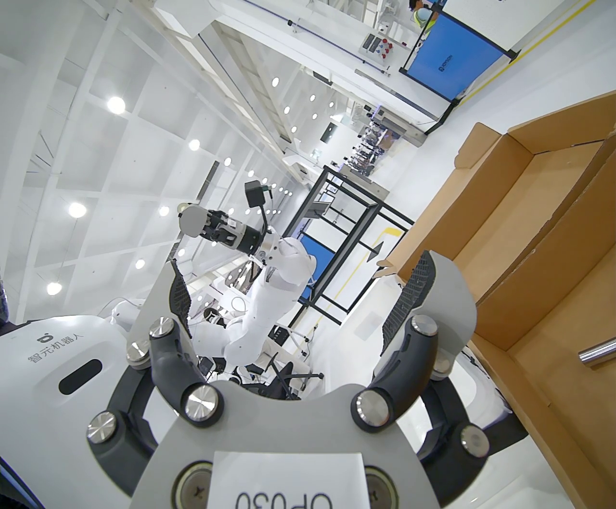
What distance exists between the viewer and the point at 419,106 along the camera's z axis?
286.3cm

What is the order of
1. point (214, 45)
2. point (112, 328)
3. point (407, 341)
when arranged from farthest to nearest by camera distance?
point (214, 45), point (112, 328), point (407, 341)

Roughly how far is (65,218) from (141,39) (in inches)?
88.75

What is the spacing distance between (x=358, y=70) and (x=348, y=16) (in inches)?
21.84

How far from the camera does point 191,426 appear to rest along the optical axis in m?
0.05

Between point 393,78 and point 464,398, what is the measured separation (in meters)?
3.35

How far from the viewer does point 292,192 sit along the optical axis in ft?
18.47

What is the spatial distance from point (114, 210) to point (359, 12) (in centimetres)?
509.7

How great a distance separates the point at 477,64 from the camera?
2.47m

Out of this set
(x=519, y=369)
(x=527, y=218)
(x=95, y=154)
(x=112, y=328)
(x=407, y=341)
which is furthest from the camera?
(x=95, y=154)

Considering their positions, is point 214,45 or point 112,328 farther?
point 214,45

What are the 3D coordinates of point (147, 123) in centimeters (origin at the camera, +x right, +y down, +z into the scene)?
(-212.3, -148.1, 291.3)

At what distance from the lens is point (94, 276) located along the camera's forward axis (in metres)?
3.34

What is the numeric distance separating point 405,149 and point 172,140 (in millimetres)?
3692

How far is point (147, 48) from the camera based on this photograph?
243.8 cm

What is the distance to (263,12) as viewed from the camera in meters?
2.44

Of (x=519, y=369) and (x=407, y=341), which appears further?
(x=519, y=369)

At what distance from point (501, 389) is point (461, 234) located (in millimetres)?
311

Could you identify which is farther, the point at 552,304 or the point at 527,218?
the point at 527,218

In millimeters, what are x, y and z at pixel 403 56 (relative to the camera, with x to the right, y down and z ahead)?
(1078, -2083, 2620)

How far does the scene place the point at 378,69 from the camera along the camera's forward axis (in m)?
2.67

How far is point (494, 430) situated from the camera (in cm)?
20.2

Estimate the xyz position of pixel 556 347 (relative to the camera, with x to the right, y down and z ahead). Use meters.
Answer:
(0.239, 0.108, 0.204)
